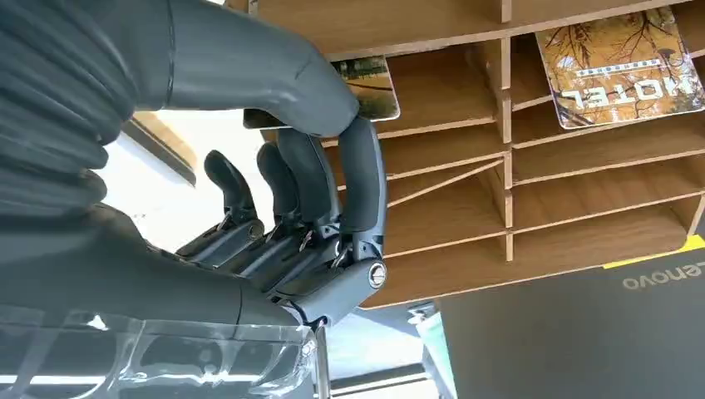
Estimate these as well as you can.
Distance from camera: which is greater, the spot at (628, 269) or the spot at (598, 136)?
Options: the spot at (628, 269) | the spot at (598, 136)
the spot at (628, 269)
If I drew a straight line from the spot at (537, 187) to the spot at (440, 153), how long would it be?
Options: 7.6cm | 12.9cm
7.6cm
What's the z-distance of the spot at (583, 383) from the camera?
Options: 11.3cm | 24.6cm
24.6cm
Now find how far the spot at (583, 383) is from the spot at (598, 136).
Options: 17.8cm | 8.4cm | 4.0cm | 1.9cm
17.8cm
depth from camera for the spot at (535, 135)
Options: 16.1cm | 4.4cm | 10.5cm | 6.8cm
16.1cm
From the camera's point of view, which is nearer: the spot at (537, 187) or the spot at (440, 153)?
Options: the spot at (440, 153) | the spot at (537, 187)
the spot at (440, 153)
Any idea how far the spot at (628, 269) is from the spot at (535, 135)?
Options: 41.8cm | 9.1cm | 19.5cm | 4.2cm
19.5cm
